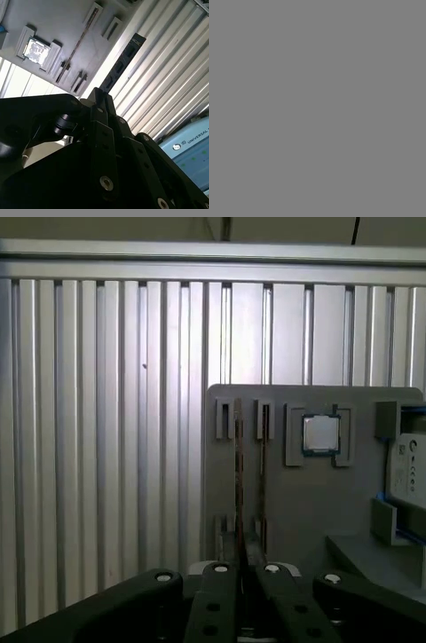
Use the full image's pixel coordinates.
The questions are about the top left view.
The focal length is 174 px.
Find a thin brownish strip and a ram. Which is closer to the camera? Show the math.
Thin brownish strip: at (79, 42), depth ≈ 29.3 cm
Ram: at (123, 61), depth ≈ 14.1 cm
Compare the depths: 14.1 < 29.3
Answer: ram
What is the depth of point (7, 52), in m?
0.299
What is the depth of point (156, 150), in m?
0.107
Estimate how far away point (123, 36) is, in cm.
29.6
